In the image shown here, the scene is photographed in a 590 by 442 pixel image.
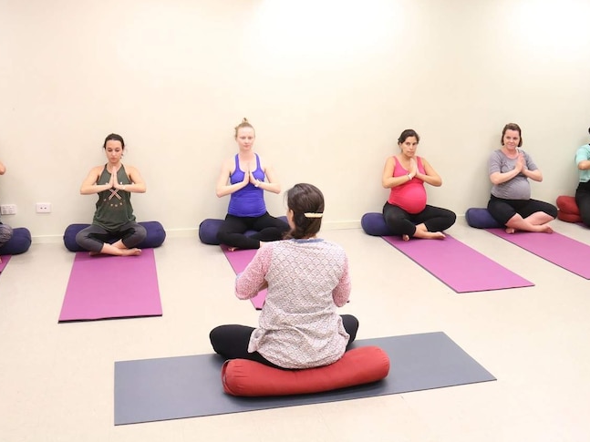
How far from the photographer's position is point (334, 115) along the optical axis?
586 centimetres

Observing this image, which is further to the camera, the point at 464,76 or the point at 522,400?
the point at 464,76

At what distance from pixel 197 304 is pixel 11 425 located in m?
1.53

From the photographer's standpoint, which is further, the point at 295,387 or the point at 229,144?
the point at 229,144

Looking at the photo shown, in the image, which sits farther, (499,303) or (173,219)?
(173,219)

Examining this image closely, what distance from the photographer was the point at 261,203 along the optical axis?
549 centimetres

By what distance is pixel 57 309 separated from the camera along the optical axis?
3.99m

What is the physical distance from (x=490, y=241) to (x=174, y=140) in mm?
2864

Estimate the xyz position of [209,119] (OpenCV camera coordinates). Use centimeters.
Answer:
(-73, -86, 556)

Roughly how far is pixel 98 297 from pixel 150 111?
6.16 ft

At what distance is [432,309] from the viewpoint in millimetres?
4139

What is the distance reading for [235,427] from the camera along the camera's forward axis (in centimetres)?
279

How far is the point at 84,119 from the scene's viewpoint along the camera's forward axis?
5309mm

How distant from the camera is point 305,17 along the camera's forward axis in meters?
5.61

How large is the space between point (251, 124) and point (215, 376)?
2952mm

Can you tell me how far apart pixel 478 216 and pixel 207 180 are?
2534mm

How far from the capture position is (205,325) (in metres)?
3.79

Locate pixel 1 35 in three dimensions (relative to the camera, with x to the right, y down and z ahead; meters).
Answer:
(-2.26, -1.43, 5.05)

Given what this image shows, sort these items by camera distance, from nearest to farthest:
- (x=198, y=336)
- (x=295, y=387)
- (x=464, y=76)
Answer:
(x=295, y=387)
(x=198, y=336)
(x=464, y=76)

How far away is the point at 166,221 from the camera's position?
223 inches

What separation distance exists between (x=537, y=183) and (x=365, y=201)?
186 centimetres

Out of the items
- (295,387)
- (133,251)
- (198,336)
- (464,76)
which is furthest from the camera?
(464,76)

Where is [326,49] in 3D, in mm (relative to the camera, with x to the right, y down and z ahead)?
(271, -1496, 5723)
